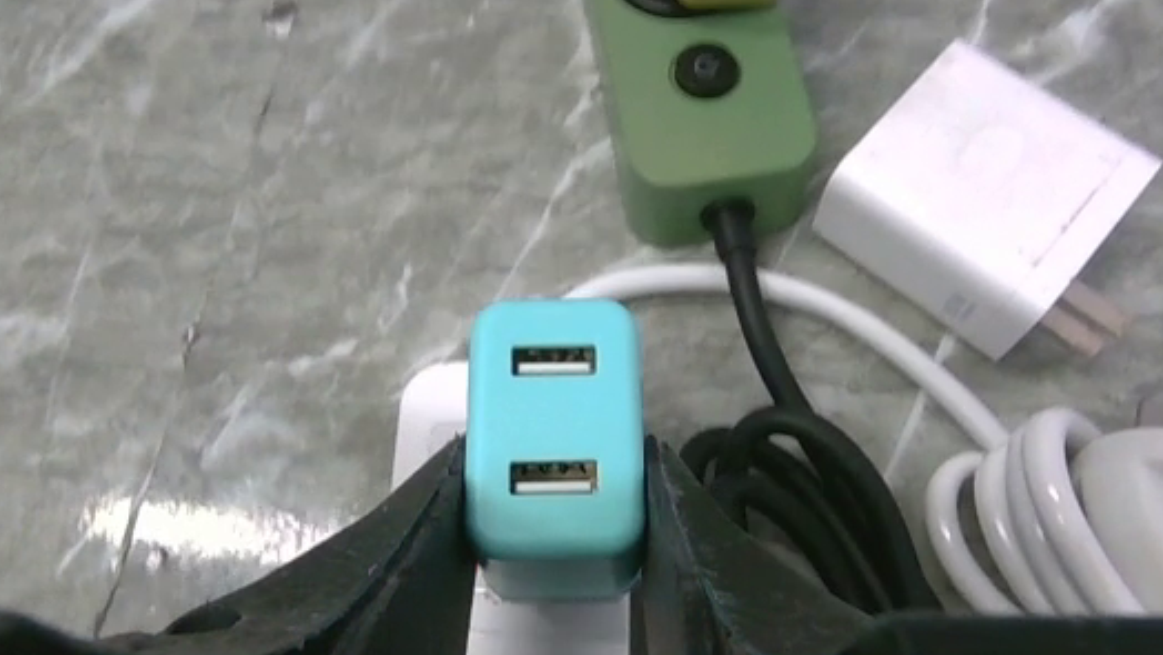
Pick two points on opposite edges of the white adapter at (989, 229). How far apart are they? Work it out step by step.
Real size ≈ 5.7 cm
Edge pixels: (937, 317), (1065, 104)
Apparent size = √((1065 − 937)² + (317 − 104)²) = 249 px
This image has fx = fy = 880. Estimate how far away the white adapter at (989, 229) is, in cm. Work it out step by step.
Depth = focal length × real size / apparent size = 880 × 5.7 / 249 = 20.1 cm
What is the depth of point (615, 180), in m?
0.24
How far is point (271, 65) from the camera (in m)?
0.26
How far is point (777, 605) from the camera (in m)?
0.08
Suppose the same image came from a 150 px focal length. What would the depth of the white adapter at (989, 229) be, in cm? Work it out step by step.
Depth = focal length × real size / apparent size = 150 × 5.7 / 249 = 3.4 cm
